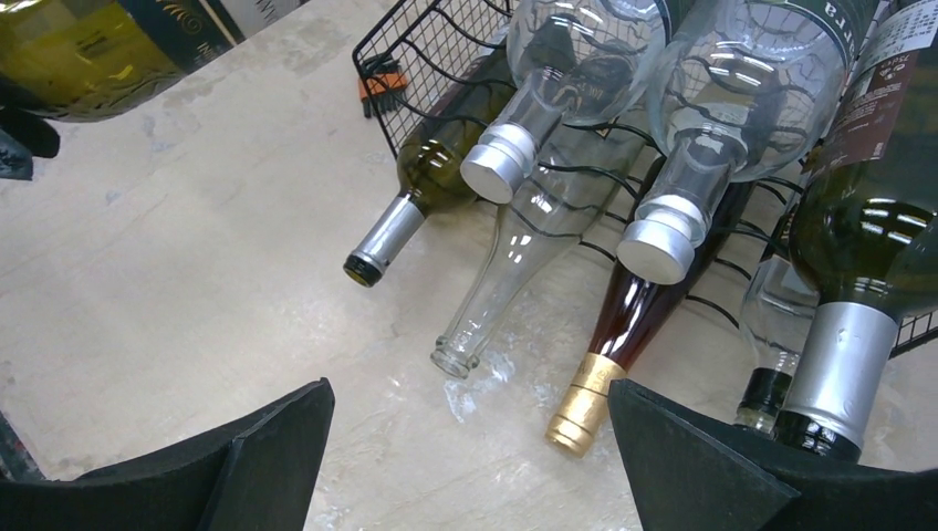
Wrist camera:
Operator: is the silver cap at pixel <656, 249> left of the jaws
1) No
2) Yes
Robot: 1
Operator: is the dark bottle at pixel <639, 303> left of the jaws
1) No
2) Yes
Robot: 1
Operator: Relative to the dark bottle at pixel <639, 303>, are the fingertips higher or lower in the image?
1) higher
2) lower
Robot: 2
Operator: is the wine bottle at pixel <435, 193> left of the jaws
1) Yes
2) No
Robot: 1
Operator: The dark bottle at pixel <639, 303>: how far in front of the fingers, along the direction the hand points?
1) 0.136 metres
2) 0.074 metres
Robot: 1
